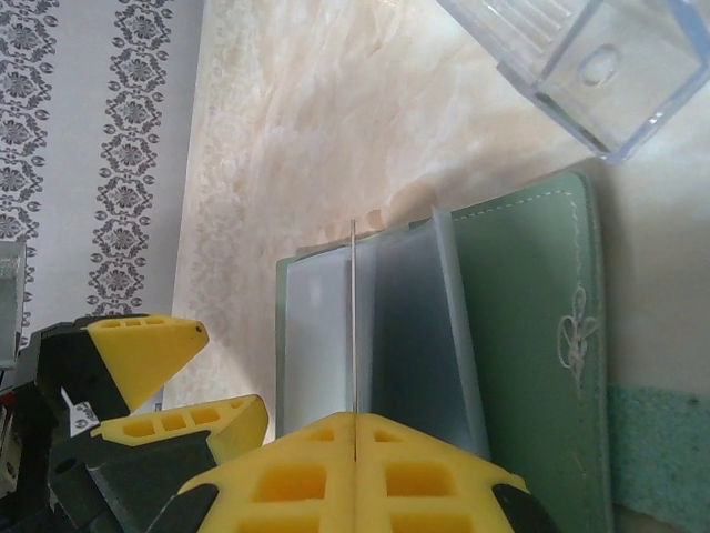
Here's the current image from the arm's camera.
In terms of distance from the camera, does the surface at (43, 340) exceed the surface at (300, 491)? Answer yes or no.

Yes.

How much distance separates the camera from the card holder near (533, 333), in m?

0.090

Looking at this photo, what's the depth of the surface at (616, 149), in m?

0.085

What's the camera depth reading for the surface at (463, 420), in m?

0.093

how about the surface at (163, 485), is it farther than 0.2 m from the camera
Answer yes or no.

No.

